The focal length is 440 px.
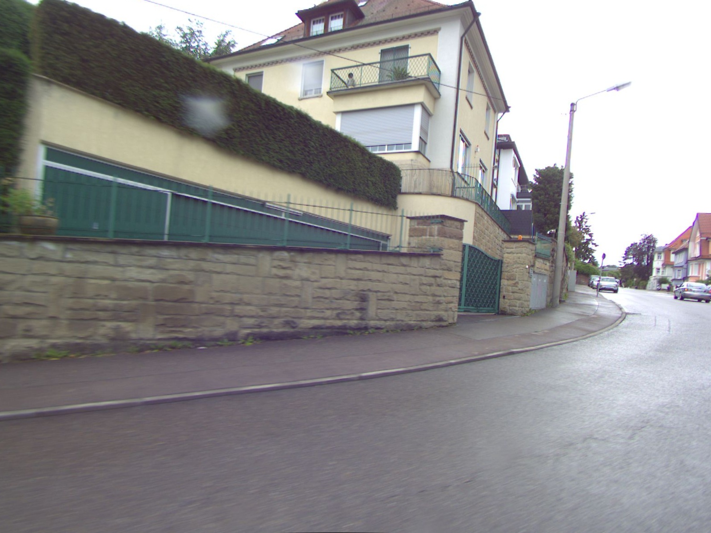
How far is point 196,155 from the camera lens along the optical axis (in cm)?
1013

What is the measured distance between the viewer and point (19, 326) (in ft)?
21.1

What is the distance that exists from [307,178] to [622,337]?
31.3 feet

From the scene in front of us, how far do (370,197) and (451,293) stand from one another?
5.93 m

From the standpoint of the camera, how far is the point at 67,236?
6.70m

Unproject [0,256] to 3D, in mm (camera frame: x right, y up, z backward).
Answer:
(-5287, 142, -6319)

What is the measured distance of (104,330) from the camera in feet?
22.8

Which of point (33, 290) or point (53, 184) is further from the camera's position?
point (53, 184)

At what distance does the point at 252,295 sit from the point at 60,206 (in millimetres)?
3829

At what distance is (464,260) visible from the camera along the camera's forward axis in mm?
14172

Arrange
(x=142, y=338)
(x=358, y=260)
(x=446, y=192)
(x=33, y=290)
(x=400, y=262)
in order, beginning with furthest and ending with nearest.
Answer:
(x=446, y=192) > (x=400, y=262) > (x=358, y=260) > (x=142, y=338) > (x=33, y=290)

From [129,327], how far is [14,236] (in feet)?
6.91

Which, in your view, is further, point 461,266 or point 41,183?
point 461,266

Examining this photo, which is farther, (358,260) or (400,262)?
(400,262)

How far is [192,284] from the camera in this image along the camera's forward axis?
7703 millimetres

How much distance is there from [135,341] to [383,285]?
5312mm

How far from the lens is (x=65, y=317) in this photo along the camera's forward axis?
21.9 feet

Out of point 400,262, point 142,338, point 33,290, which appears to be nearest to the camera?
point 33,290

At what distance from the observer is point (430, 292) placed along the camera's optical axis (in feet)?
37.0

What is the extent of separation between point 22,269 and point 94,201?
7.63ft

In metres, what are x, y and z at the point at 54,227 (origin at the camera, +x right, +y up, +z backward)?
(-5.46, 0.68, -7.75)

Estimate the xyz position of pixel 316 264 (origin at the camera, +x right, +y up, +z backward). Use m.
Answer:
(-0.81, 0.04, -9.07)

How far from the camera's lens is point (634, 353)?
9046mm
